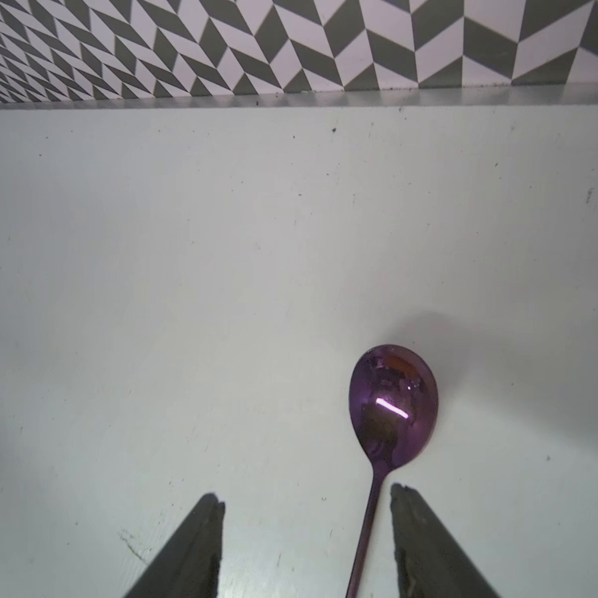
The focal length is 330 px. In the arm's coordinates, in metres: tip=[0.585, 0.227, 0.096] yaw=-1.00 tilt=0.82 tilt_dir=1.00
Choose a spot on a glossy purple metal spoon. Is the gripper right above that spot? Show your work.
Glossy purple metal spoon: pixel (394, 399)
Spot straight below the gripper: (356, 462)
Offset right in the picture ≈ 0.023 m
Offset up in the picture ≈ 0.028 m
Picture right, in the arm's axes = (cos(yaw), sin(yaw)) = (cos(-1.00), sin(-1.00)) = (0.540, -0.841)
Picture up, in the arm's axes = (-sin(yaw), cos(yaw)) = (0.841, 0.540)
Move = offset right × picture right + offset up × picture up = 0.023 × (0.540, -0.841) + 0.028 × (0.841, 0.540) = (0.036, -0.004) m
New position = tip + move = (0.585, 0.227) + (0.036, -0.004) = (0.621, 0.223) m
Distance to move = √(0.036² + (-0.004)²) = 0.036 m
Lined up (within 0.02 m)? 0.036 ≥ 0.02, so no
